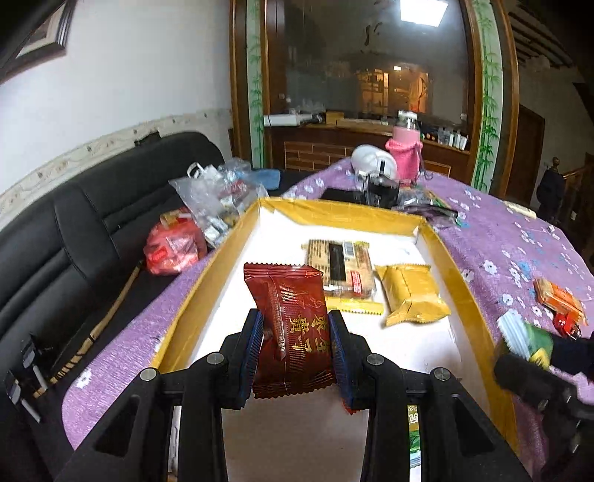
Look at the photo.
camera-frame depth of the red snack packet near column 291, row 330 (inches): 4
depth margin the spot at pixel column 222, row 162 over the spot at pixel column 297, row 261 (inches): 41
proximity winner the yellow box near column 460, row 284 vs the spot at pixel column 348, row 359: spot at pixel column 348, row 359
